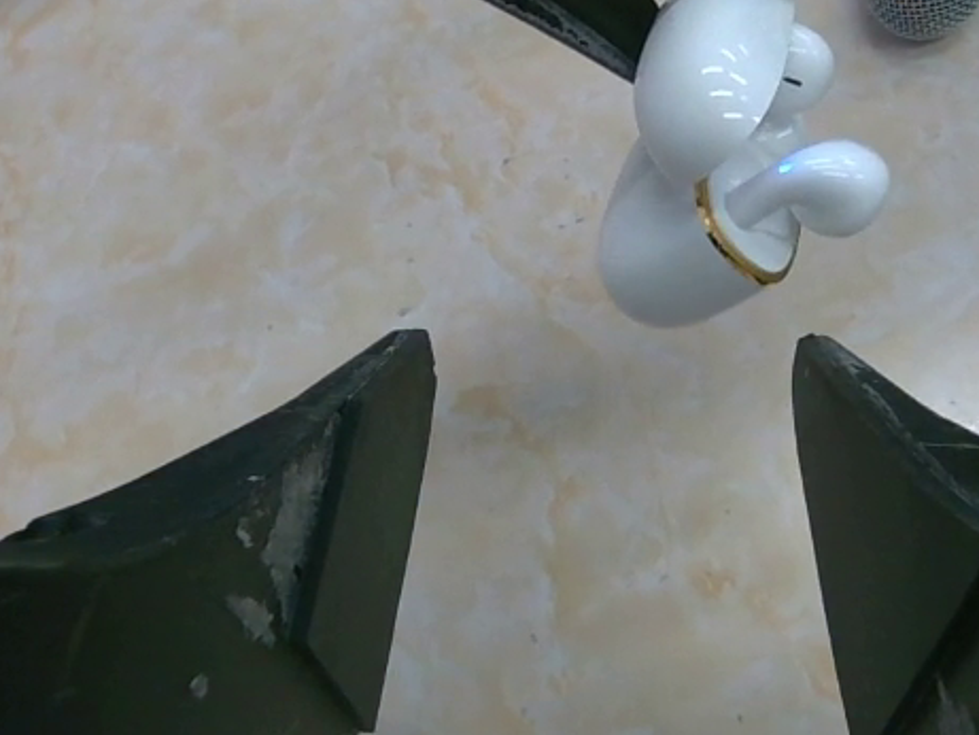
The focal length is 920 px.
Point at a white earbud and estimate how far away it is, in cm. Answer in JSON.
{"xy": [831, 179], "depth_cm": 12.9}
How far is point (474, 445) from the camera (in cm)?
34.8
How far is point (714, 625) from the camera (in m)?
0.292
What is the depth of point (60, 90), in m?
0.546
